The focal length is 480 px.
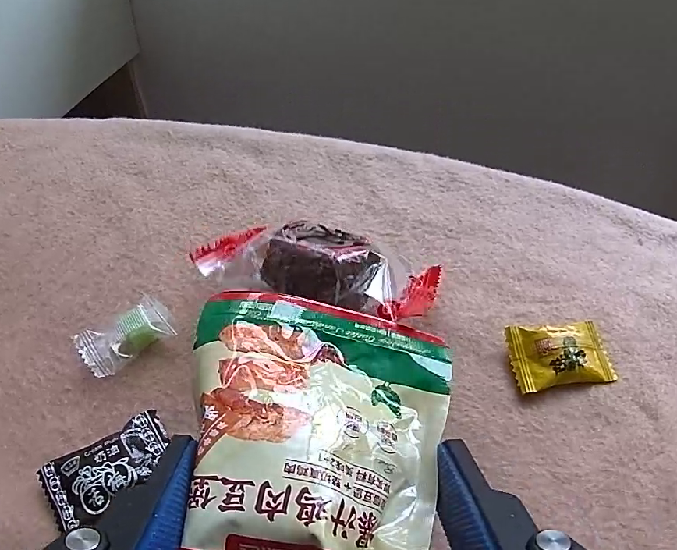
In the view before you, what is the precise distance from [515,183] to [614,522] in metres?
0.18

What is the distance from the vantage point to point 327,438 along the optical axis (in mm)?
108

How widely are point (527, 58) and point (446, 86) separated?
0.418ft

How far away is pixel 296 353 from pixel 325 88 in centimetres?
65.5

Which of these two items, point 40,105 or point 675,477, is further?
point 40,105

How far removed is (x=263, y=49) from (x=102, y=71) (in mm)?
253

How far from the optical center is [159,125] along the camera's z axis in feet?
0.94

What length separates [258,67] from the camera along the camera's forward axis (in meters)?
0.70

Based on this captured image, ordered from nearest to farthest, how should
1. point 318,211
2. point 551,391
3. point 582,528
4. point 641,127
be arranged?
point 582,528 → point 551,391 → point 318,211 → point 641,127

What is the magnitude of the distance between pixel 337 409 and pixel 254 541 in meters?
0.04

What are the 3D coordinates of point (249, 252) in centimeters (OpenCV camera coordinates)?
(-3.6, -0.9, 19.1)

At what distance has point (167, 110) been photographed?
2.599 feet

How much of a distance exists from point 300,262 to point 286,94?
62.0cm

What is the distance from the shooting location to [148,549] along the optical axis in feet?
0.23

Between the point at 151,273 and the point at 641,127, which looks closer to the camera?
the point at 151,273

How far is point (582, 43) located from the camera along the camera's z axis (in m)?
0.54

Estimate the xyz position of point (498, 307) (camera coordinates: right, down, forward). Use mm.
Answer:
(68, 13, 195)

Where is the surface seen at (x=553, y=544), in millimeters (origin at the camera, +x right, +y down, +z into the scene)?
(40, 47, 71)

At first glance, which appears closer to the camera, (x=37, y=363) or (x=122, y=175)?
(x=37, y=363)

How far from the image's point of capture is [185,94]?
76.1 cm

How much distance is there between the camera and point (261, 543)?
3.46 inches

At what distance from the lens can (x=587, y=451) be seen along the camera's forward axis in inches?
5.98

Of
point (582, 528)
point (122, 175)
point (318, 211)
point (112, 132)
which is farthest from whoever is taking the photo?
point (112, 132)
